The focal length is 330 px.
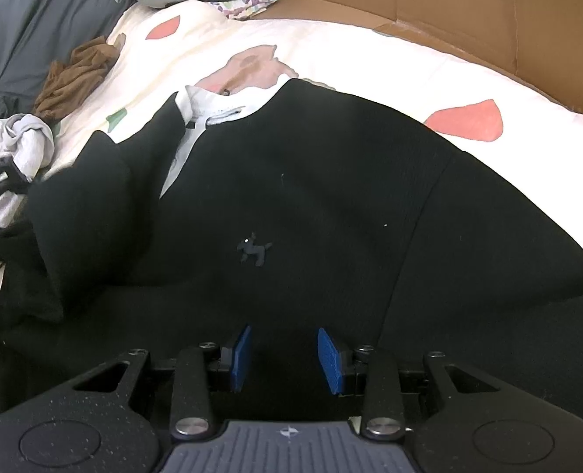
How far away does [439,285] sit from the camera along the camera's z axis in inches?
6.91

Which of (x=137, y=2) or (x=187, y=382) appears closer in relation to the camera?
(x=187, y=382)

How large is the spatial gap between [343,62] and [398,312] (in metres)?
0.28

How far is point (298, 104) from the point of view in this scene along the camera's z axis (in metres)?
0.28

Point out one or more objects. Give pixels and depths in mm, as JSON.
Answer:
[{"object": "black sweater", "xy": [316, 203], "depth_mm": 227}]

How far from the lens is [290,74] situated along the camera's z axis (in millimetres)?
334

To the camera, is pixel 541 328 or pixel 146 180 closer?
pixel 541 328

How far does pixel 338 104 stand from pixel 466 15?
21.4 cm

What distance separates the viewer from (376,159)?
0.759ft

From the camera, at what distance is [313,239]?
215 millimetres

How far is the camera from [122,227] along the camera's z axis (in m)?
0.24

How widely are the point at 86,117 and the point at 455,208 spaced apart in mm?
592

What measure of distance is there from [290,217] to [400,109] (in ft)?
0.46

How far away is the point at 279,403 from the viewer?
0.17 m

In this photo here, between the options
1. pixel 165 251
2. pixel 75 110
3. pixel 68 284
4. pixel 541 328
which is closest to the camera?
pixel 541 328

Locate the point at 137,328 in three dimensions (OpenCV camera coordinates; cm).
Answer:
(-10.4, 6.1, 19.6)

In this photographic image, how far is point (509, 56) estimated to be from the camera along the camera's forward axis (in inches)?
10.11

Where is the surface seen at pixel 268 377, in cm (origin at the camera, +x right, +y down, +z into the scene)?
(-1.3, 8.1, 17.6)
